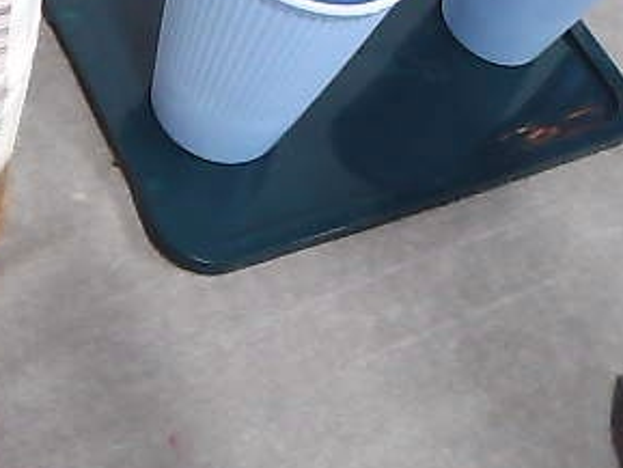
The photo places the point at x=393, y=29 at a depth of 46.3 cm.
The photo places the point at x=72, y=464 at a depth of 31.9 cm.
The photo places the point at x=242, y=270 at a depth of 37.5 cm.
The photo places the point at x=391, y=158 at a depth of 42.3 cm.
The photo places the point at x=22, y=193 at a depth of 35.8 cm.
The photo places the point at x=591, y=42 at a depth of 50.4 cm.
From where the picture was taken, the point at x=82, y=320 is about 34.3 cm away.
